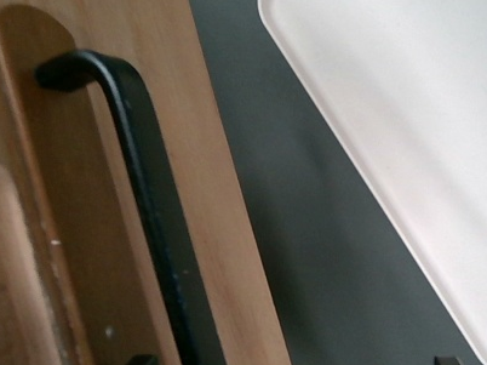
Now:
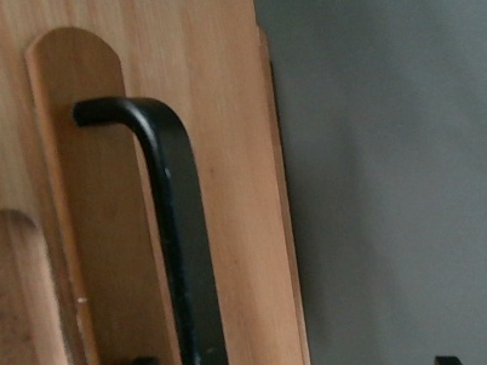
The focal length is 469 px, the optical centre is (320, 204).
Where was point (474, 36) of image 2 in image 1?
[226, 105]
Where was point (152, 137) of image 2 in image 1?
moved
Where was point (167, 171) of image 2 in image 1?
moved
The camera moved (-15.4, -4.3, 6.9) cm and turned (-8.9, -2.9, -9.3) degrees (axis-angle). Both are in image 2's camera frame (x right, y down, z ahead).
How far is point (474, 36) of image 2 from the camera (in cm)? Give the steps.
In image 1: (226, 105)
Lens distortion: small
With the camera's turn undone = (226, 105) rotated by (8.9, 2.9, 9.3) degrees = (270, 14)
Parallax in x = 270 − 474 = -204 px
Pixels from centre = 270 − 320 = -50 px
Depth = (focal length × move right − pixels from centre × move ahead) ÷ parallax = (469 × (-15.4) − (-50) × 6.9) ÷ (-204) = (-7222.6 − (-345)) ÷ (-204) = -6877.6 ÷ (-204) = 33.7 cm
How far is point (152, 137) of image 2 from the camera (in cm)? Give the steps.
In image 1: it moved, so can't triangulate
Estimated depth ≈ 13.1 cm
